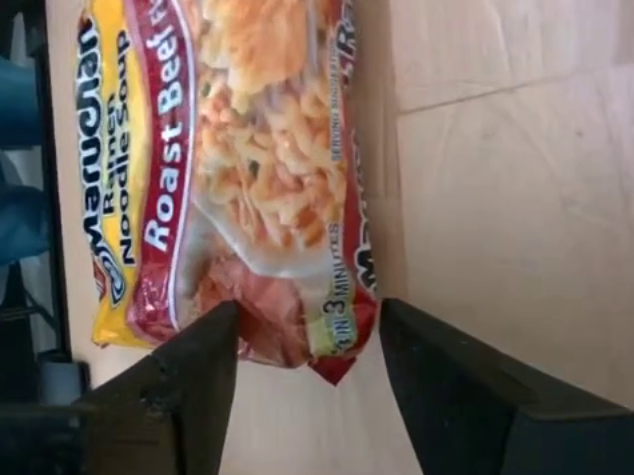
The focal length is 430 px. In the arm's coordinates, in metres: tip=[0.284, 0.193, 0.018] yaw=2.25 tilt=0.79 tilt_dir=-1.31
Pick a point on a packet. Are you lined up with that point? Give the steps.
Packet: pixel (224, 206)
Where the gripper would land if lowered vertically: (307, 316)
Gap right in the image ≈ -0.010 m
Gap up in the image ≈ 0.027 m
Image right, in the arm's axes = (cos(yaw), sin(yaw)) = (cos(2.25), sin(2.25)) = (-0.628, 0.778)
Image up, in the arm's axes = (-sin(yaw), cos(yaw)) = (-0.778, -0.628)
Move = gap right * image right + gap up * image up = -0.010 * (-0.628, 0.778) + 0.027 * (-0.778, -0.628) = (-0.015, -0.025) m
New position = tip + move = (0.284, 0.193) + (-0.015, -0.025) = (0.269, 0.168) m
Length of the move = sqrt((-0.015)^2 + (-0.025)^2) = 0.029 m
Lined up (within 0.02 m)? 0.029 >= 0.02, so no
